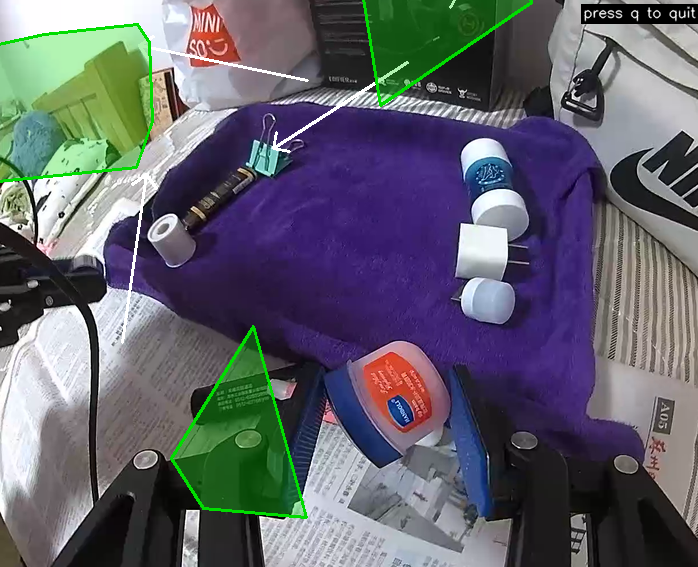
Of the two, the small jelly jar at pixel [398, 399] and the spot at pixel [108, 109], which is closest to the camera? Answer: small jelly jar at pixel [398, 399]
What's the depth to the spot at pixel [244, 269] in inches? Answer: 9.5
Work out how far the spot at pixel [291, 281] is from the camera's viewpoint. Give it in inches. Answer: 8.9
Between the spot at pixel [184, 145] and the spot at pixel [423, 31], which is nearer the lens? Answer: spot at pixel [423, 31]
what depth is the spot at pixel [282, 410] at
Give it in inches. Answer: 3.5
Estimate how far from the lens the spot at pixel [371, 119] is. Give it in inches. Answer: 11.0
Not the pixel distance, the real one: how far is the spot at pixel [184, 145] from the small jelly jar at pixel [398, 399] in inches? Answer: 16.8
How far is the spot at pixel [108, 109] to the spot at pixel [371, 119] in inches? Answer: 32.7
